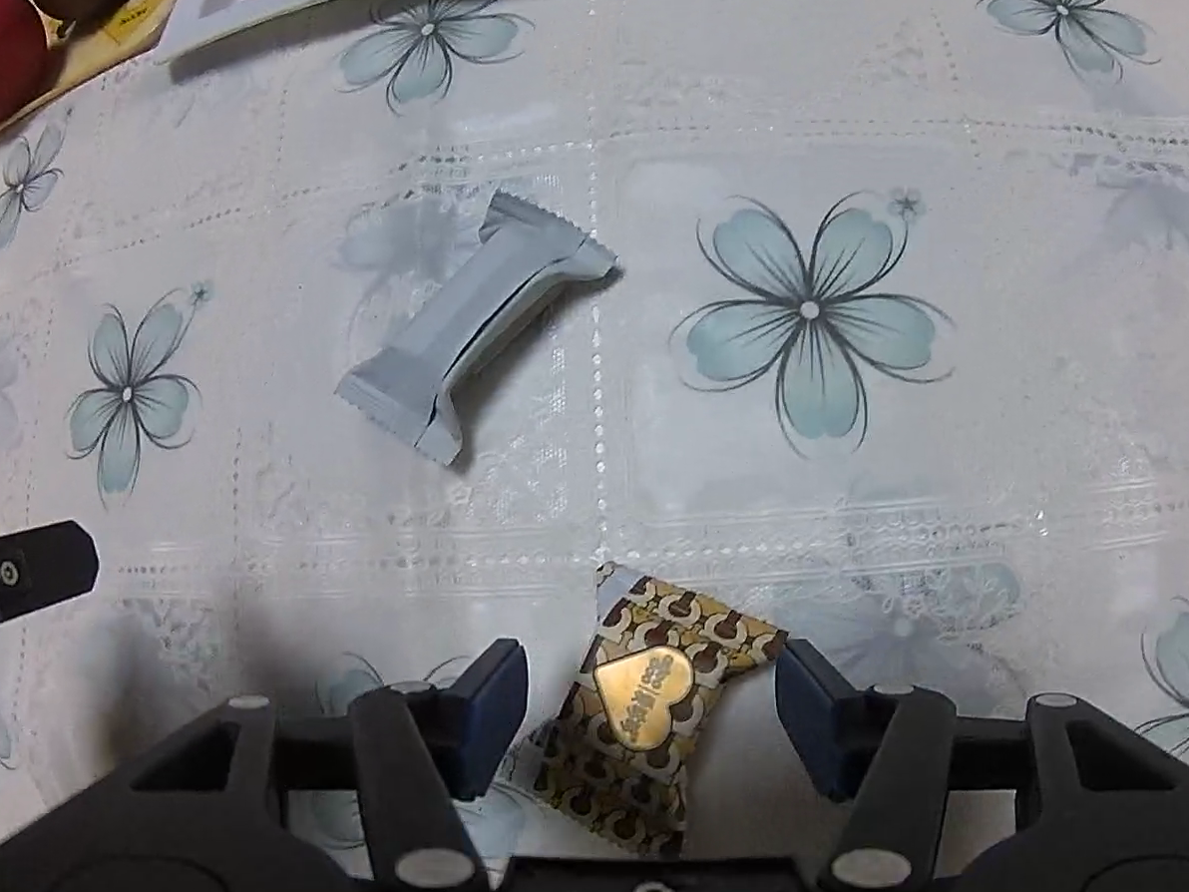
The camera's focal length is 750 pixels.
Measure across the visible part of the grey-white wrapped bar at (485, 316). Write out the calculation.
Physical span ~ 8.0 cm
Edges: (389, 433), (566, 220)
Span in the image = sqrt((566 - 389)**2 + (433 - 220)**2) = 277 px
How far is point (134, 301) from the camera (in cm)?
23.5
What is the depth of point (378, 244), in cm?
22.5
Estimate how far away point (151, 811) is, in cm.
5.5
